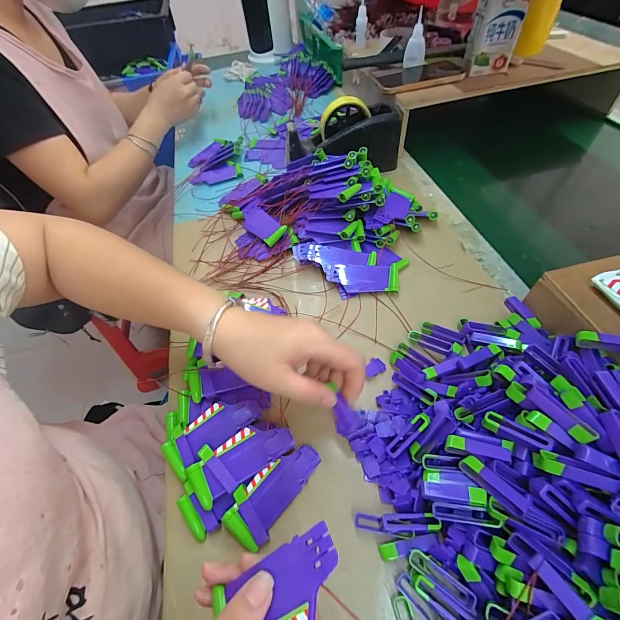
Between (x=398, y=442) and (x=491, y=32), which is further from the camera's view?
(x=491, y=32)

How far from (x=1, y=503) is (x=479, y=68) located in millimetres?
785

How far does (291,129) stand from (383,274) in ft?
0.96

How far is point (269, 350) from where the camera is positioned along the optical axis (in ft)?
0.78

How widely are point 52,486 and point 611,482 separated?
14.48 inches

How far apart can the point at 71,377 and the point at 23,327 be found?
6.04 inches

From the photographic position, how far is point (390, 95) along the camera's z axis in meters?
0.53

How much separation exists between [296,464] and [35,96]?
66.1cm

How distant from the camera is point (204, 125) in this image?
2.389 ft

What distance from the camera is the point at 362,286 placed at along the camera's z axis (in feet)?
1.28

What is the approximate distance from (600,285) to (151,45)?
134.1 centimetres

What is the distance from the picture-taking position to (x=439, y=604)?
0.21m

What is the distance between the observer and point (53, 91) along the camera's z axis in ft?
1.72

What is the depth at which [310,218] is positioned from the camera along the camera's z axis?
17.23 inches

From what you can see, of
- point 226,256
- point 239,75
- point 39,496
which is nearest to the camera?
point 39,496

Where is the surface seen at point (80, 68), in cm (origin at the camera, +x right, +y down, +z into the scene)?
(-44.3, -46.6, 60.0)

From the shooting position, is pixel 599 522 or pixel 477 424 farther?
pixel 477 424

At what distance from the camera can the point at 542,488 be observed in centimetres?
21.1

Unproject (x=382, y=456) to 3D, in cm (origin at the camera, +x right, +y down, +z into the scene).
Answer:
(6.5, 13.2, 28.0)

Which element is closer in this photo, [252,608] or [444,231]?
[252,608]

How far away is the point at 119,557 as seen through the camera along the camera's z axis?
24.4cm

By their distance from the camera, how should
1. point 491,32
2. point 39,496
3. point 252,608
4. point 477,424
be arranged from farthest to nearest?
point 491,32, point 477,424, point 39,496, point 252,608

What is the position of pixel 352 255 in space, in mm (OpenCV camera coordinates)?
(55, -72, 406)
